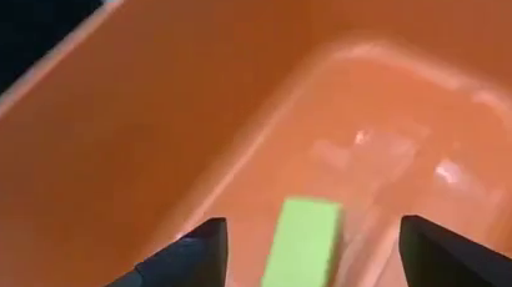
closer to the fingers: the yellow-green block or the orange bin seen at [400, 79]
Tell me briefly.
Answer: the yellow-green block
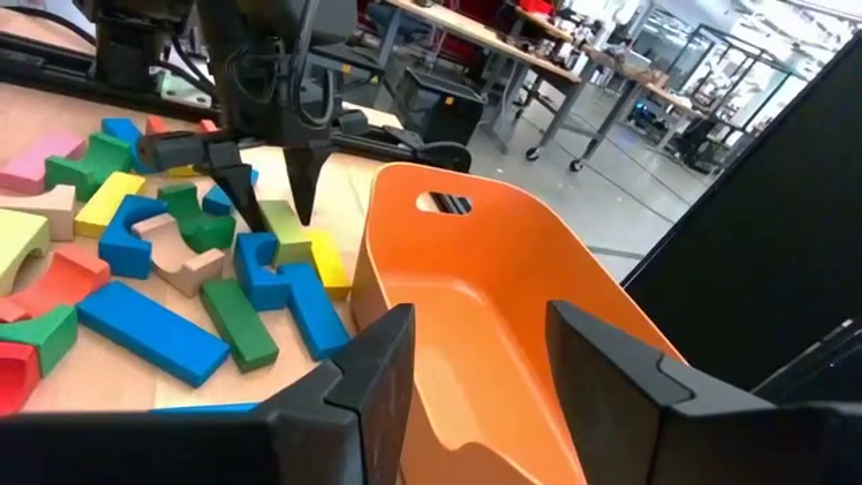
closer to the fingers: the green block seen at [235, 317] or the yellow block seen at [124, 183]
Tell me briefly.
Answer: the green block
